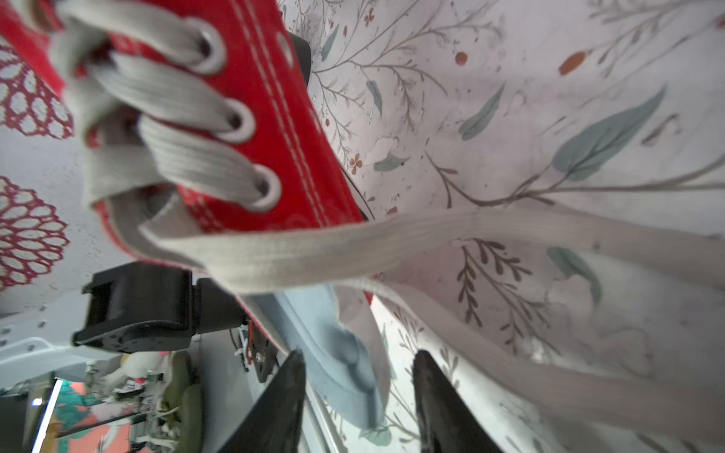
does the camera sit more than 210 millimetres from the point at (471, 380)
Answer:
No.
What's the depth of the point at (117, 90) in this frame? Use mm. No need to be exact. Say it as you would aloud.
Answer:
Sixty millimetres.
I need to know: is the point at (523, 138) over 50 millimetres from the camera?
Answer:
Yes.
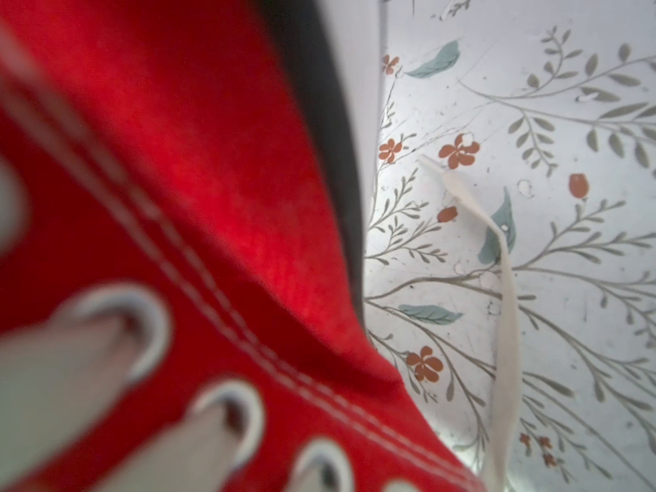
does the camera sit more than 160 millimetres from the point at (636, 274)
Answer:
No.
What's the depth of the point at (465, 379) in this frame? Use mm. No need to be exact. Say it as you would aloud.
Answer:
One hundred nineteen millimetres.
I need to know: is the point at (422, 262) over 70 millimetres from the camera?
Answer:
Yes.
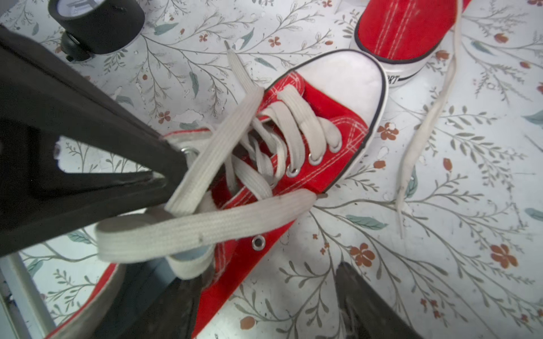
does the camera sit more than 340 millimetres from the point at (53, 302)
Answer:
No.
What's the depth of the point at (174, 183) in this frame? Use mm. No need to be exact. Say it as you would aloud.
Answer:
Eighty-six millimetres.
I need to know: is the point at (428, 149) over 200 millimetres from the camera?
Answer:
No.
